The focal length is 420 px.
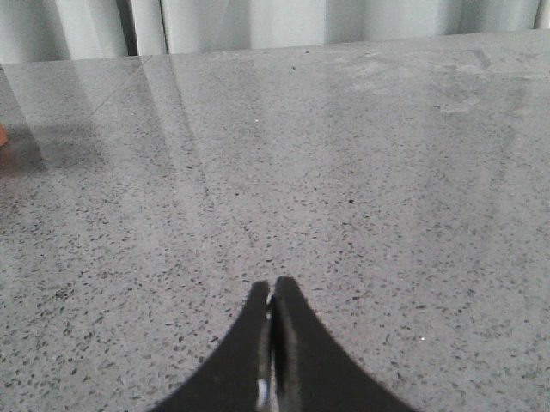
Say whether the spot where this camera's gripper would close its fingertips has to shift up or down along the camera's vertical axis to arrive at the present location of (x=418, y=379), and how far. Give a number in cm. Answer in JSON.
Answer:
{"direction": "down", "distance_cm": 3.8}

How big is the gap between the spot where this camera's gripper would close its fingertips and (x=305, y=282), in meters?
0.093

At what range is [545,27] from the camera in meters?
0.594

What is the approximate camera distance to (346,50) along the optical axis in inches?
22.55

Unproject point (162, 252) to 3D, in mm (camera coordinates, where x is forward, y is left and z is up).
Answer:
(236, 61, -32)

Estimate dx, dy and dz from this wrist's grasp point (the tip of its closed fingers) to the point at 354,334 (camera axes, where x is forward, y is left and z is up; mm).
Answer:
(64, -32, -27)

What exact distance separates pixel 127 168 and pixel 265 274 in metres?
0.165

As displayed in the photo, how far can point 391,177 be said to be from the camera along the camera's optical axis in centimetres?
28.7

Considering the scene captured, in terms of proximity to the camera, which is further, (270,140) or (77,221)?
(270,140)

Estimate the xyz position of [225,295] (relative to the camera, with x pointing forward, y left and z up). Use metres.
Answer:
(0.205, 0.023, -0.048)

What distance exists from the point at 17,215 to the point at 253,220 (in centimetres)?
15.6

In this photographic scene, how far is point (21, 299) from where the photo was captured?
0.698ft

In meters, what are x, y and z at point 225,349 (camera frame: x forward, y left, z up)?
(0.079, 0.009, -0.029)

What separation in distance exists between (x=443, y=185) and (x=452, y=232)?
4.9 cm

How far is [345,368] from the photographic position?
0.237 feet

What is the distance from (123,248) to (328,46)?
459 mm

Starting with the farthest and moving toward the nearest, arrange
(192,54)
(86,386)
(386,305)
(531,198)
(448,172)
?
(192,54) → (448,172) → (531,198) → (386,305) → (86,386)

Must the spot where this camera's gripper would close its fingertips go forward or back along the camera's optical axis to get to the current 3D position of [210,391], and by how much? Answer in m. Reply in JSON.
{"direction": "back", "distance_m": 0.051}

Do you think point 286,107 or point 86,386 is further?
point 286,107

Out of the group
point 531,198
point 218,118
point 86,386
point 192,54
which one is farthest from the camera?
point 192,54

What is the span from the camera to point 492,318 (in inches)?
7.18

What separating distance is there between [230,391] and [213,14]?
23.98 inches

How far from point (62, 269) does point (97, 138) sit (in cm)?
18.0

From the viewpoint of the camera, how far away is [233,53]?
0.600m

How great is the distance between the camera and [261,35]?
615mm

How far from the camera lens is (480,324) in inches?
7.09

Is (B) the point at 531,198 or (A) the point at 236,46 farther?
(A) the point at 236,46
